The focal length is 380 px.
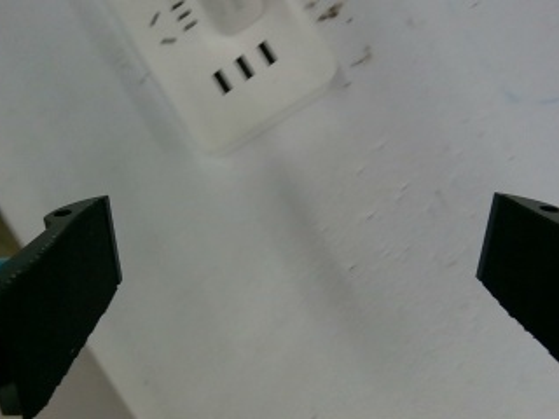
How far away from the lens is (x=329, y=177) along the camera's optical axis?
0.235 metres

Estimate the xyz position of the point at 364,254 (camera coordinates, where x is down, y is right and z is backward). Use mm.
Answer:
(28, 52, -238)

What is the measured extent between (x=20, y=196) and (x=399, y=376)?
0.265m

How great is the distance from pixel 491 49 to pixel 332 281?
0.170 metres

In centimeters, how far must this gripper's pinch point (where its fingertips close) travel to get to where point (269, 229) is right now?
12.3

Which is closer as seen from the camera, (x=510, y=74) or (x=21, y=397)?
(x=21, y=397)

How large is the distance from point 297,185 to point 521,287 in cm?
15.5

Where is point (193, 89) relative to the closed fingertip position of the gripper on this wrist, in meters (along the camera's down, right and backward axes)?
(-0.071, -0.049, -0.088)

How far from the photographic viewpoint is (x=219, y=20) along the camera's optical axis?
0.199 meters

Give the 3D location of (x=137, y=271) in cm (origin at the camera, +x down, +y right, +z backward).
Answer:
(3.9, -9.0, -23.4)

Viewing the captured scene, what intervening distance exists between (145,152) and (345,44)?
13.8cm

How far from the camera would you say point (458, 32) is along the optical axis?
0.232 meters

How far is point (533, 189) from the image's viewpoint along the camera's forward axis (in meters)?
0.239

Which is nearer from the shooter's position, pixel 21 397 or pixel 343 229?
pixel 21 397

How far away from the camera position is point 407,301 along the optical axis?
240 mm

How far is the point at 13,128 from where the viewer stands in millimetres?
227

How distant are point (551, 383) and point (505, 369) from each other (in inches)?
1.16

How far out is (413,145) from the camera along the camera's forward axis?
0.236 meters

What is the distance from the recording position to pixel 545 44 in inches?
9.22

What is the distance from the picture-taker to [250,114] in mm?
203

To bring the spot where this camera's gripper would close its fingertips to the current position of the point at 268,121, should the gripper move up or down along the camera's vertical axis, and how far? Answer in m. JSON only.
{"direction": "up", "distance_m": 0.055}

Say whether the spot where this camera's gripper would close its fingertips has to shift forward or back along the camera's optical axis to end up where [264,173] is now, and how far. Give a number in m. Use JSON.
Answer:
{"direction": "forward", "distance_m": 0.121}

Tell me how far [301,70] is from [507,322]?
0.199 meters

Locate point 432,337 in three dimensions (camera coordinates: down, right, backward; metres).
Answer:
(0.080, 0.095, -0.242)

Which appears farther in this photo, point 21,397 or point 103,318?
point 103,318
